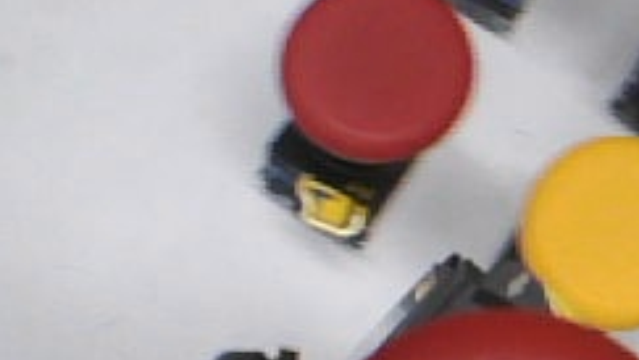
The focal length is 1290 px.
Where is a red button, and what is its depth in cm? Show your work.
Location: (379, 67)
Edge pixels: (282, 69), (472, 69)
Apparent size = 472 - 282 = 190 px
Physical size ≈ 3.6 cm
Depth = focal length * physical size / apparent size = 1290 * 3.6 / 190 = 24.4 cm
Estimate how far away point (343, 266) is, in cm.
31.1
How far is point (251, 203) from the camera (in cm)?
31.1
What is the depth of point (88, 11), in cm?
31.7
